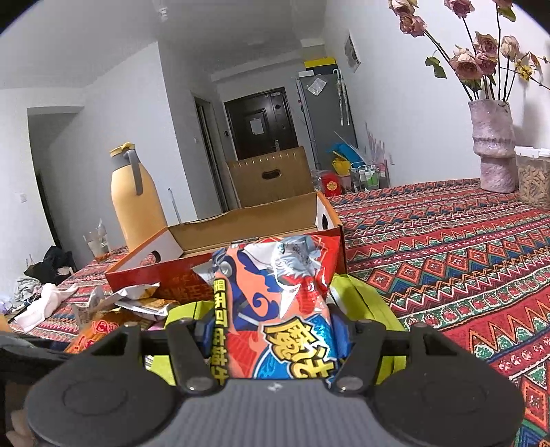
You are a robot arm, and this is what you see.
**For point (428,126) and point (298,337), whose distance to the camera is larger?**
Point (428,126)

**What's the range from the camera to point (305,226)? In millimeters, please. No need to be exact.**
485 mm

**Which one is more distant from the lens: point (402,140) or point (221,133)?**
Point (221,133)

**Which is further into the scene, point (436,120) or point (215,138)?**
Point (215,138)

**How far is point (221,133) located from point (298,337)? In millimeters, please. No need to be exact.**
4455 mm

